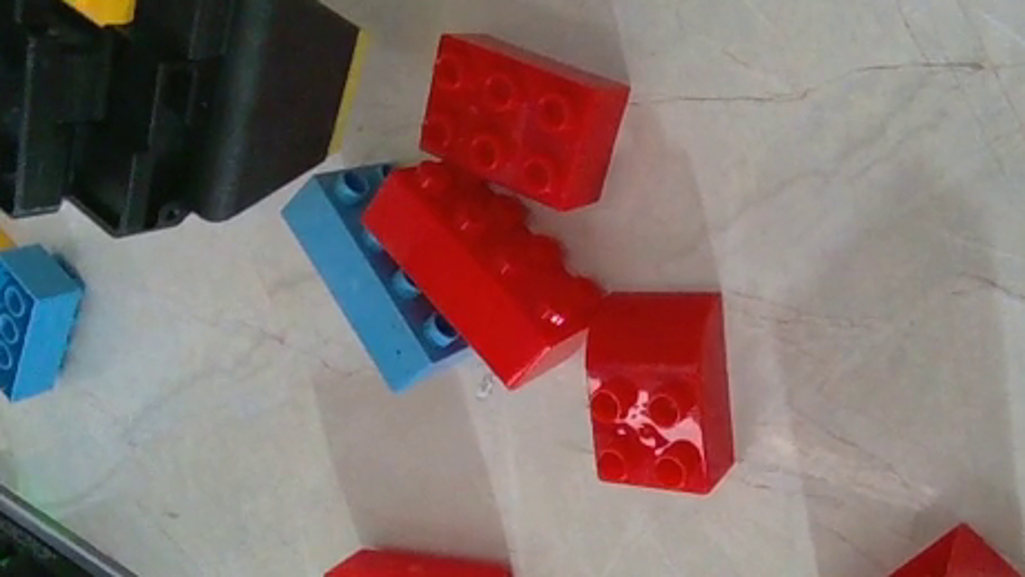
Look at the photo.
If the robot picked up the red lego located at (x=529, y=123), which way would it have to carry it in the image to reach the blue brick located at (x=411, y=341), down or up?
down
Does the red lego located at (x=529, y=123) come in narrower than 0.07 meters?
Yes.
